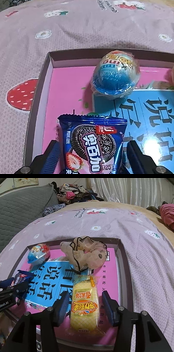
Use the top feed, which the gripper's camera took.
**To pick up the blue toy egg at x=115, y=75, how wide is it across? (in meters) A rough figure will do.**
about 0.05 m

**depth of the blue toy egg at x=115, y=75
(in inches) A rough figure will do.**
about 5 in

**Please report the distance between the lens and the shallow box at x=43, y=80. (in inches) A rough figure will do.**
about 6 in

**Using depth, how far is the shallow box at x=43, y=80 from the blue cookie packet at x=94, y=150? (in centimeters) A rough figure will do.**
about 11 cm

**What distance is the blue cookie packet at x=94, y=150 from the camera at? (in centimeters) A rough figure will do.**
about 11 cm

